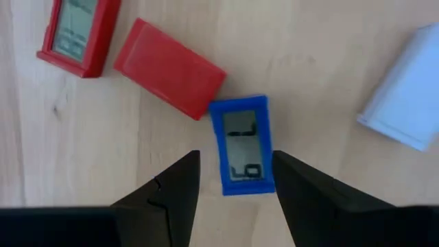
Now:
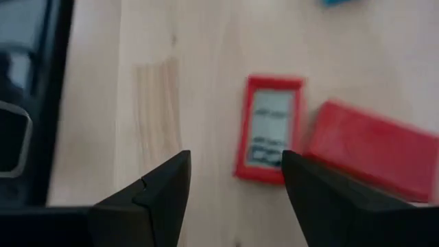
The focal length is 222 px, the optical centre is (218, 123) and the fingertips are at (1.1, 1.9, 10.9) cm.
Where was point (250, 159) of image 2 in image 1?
[56, 46]
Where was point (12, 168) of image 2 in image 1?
out of view
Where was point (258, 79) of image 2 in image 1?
out of view
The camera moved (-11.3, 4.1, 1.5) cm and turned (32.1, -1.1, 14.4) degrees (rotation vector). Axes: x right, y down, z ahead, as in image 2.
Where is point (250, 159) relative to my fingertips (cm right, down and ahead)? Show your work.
In image 1: (56, 46)
Lens distortion: small
Without the rotation = (56, 46) rotated by (-32.1, 1.1, -14.4) degrees = (61, 216)
Parallax in x = 61 - 250 = -189 px
Pixels from centre = 61 - 218 = -157 px
Depth = (focal length * move right - pixels from centre * move ahead) / parallax = (222 * (-11.3) - (-157) * 1.5) / (-189) = (-2508.6 - (-235.5)) / (-189) = -2273.1 / (-189) = 12.0 cm
Right of the camera = (x - centre x) * depth / focal length = (250 - 218) * 12.0 / 222 = 1.7 cm
Down from the camera = (y - centre y) * depth / focal length = (159 - 123) * 12.0 / 222 = 1.9 cm
From the fingertips = (right, down, depth) - fingertips = (1.7, 1.9, 12.0) - (1.1, 1.9, 10.9) = (0.6, 0.0, 1.1) cm
If I closed now, would that point be between the fingertips? maybe
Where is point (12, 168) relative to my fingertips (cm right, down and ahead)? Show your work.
In image 1: out of view, so can't triangulate
Depth by eye ≈ 13.8 cm
Right of the camera = (x - centre x) * depth / focal length = (12 - 218) * 13.8 / 222 = -12.8 cm
Down from the camera = (y - centre y) * depth / focal length = (168 - 123) * 13.8 / 222 = 2.8 cm
From the fingertips = (right, down, depth) - fingertips = (-12.8, 2.8, 13.8) - (1.1, 1.9, 10.9) = (-13.9, 0.9, 2.9) cm
If I closed now, would that point be between the fingertips? no
